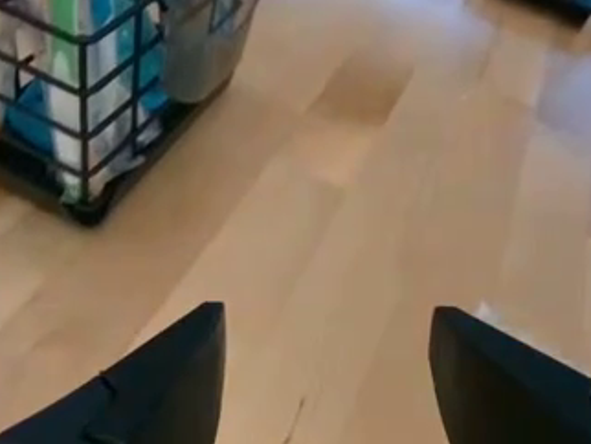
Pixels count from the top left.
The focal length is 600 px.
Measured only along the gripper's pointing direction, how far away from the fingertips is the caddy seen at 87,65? 13cm
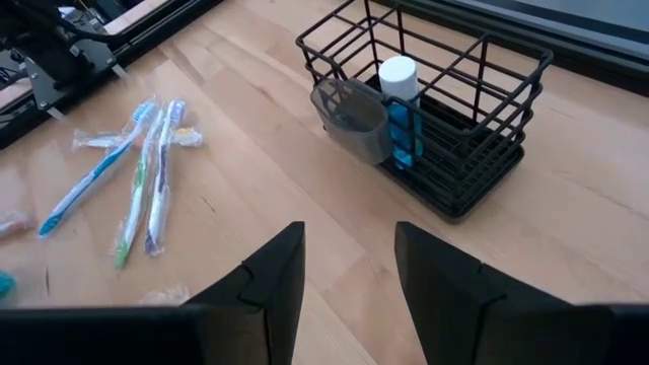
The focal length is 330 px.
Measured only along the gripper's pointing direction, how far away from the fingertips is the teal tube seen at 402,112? 11cm
